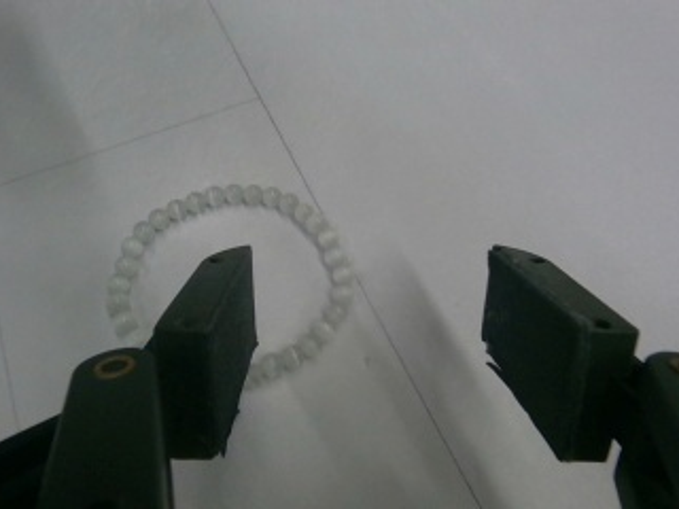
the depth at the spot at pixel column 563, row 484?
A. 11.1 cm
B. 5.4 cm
A.

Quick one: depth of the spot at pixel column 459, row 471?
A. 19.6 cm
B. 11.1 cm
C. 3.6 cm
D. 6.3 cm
B.

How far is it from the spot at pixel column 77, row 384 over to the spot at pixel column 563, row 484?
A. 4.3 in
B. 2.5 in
A.

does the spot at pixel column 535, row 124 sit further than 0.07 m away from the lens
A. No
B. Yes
B.

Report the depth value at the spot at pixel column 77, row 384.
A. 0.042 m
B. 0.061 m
B.

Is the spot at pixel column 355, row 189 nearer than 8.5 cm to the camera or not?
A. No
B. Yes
A.

